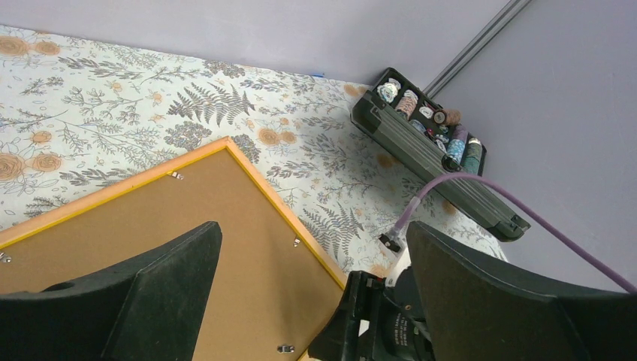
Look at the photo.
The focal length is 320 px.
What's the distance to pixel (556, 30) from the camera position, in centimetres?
68.8 centimetres
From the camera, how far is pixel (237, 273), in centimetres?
43.3 centimetres
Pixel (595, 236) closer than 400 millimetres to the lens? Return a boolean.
false
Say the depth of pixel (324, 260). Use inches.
19.7 inches
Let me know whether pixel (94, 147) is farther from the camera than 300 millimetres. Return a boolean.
true
